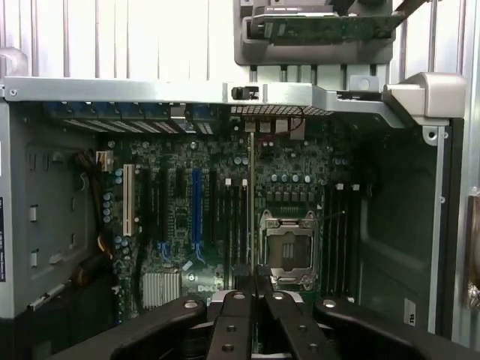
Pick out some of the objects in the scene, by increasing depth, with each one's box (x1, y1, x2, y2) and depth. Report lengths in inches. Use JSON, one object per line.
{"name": "green circuit board", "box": [263, 12, 405, 45], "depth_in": 12.7}
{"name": "silver heatsink", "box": [142, 272, 182, 308], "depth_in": 14.5}
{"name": "green circuit board", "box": [101, 121, 352, 322], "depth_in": 14.5}
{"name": "silver CPU socket", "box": [259, 210, 319, 290], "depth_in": 14.7}

